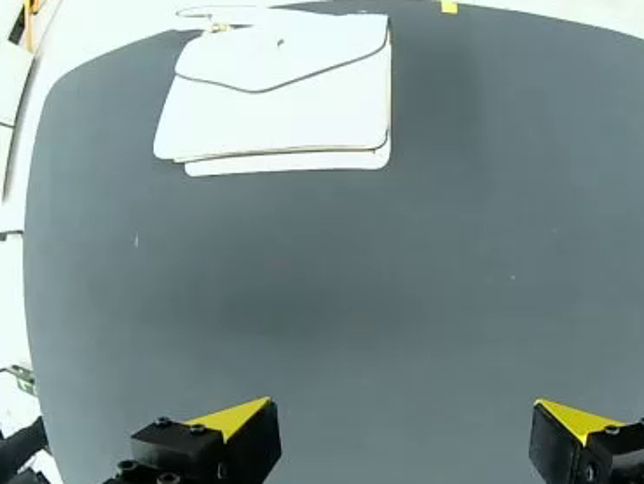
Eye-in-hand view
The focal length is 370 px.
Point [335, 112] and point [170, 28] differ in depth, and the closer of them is point [335, 112].
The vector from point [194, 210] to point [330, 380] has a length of 8.3 inches.
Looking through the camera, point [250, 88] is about 10.8 inches away.
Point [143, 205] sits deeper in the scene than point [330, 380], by 2.2 inches.
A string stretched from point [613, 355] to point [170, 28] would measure 24.6 inches.
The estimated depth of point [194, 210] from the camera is 14.1 inches.
